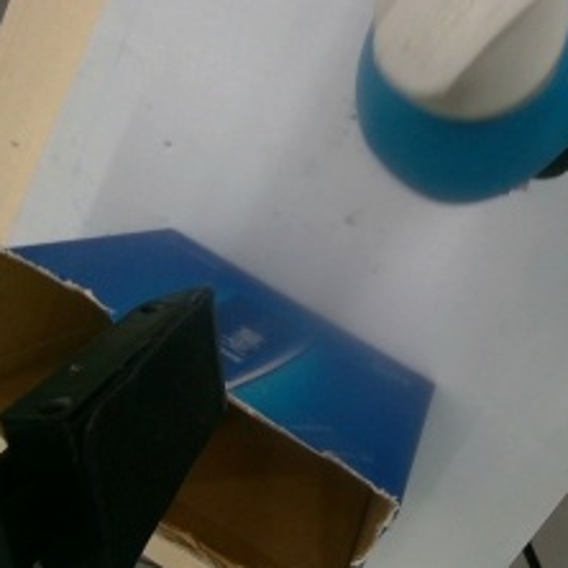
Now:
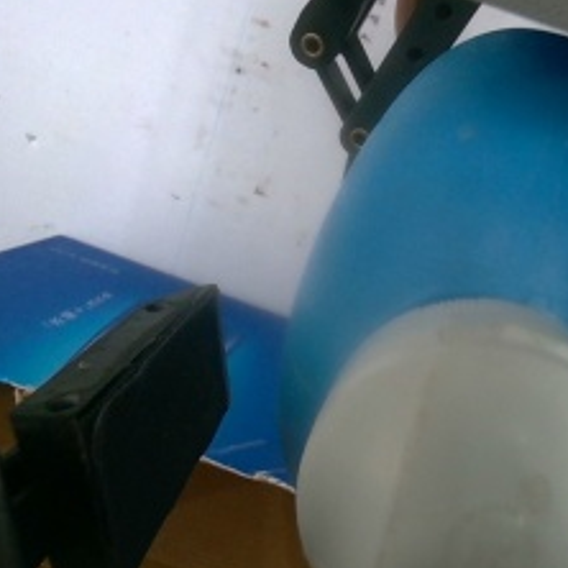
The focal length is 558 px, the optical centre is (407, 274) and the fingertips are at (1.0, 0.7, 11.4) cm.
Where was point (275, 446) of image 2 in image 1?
[341, 435]
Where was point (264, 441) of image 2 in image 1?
[330, 428]
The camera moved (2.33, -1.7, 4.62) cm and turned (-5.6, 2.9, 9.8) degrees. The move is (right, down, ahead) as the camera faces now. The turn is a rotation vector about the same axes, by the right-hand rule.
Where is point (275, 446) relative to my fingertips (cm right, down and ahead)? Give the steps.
Match in image 1: (341, 435)
Lens distortion: small
With the camera's turn undone = (341, 435) rotated by (5.6, -2.9, -9.8) degrees = (338, 389)
Parallax in x = 338 - 275 = 63 px
Pixels from centre = 338 - 407 = -69 px
Depth = (focal length * move right - pixels from centre * move ahead) / parallax = (558 * 2.33 - (-69) * 4.62) / 63 = (1300.14 - (-318.78)) / 63 = 1618.92 / 63 = 25.7 cm
Right of the camera = (x - centre x) * depth / focal length = (275 - 407) * 25.7 / 558 = -6.1 cm
Down from the camera = (y - centre y) * depth / focal length = (446 - 274) * 25.7 / 558 = 7.9 cm
Offset = (right, down, depth) - fingertips = (-6.1, 7.9, 25.7) - (1.0, 0.7, 11.4) = (-7.1, 7.2, 14.3) cm
Between the fingers? no
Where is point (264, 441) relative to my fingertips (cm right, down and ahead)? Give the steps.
Match in image 1: (330, 428)
Lens distortion: small
With the camera's turn undone = (330, 428) rotated by (5.6, -2.9, -9.8) degrees = (326, 385)
Parallax in x = 326 - 264 = 62 px
Pixels from centre = 326 - 407 = -81 px
Depth = (focal length * move right - pixels from centre * move ahead) / parallax = (558 * 2.33 - (-81) * 4.62) / 62 = (1300.14 - (-374.22)) / 62 = 1674.36 / 62 = 27.0 cm
Right of the camera = (x - centre x) * depth / focal length = (264 - 407) * 27.0 / 558 = -6.9 cm
Down from the camera = (y - centre y) * depth / focal length = (441 - 274) * 27.0 / 558 = 8.1 cm
Offset = (right, down, depth) - fingertips = (-6.9, 8.1, 27.0) - (1.0, 0.7, 11.4) = (-7.9, 7.4, 15.6) cm
Between the fingers? no
